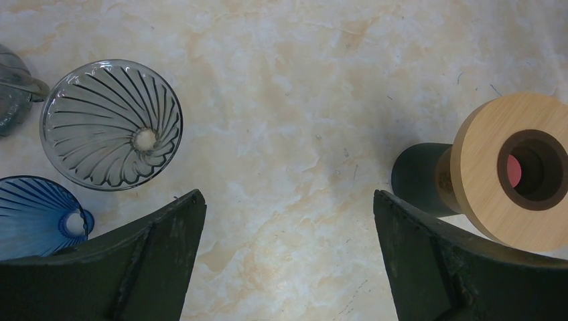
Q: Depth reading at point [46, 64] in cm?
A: 31.0
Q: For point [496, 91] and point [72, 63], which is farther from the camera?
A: point [496, 91]
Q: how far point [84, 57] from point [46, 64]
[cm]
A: 3.8
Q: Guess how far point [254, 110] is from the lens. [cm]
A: 33.6
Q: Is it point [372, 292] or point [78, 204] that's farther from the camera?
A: point [372, 292]
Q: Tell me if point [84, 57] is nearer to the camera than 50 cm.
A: yes
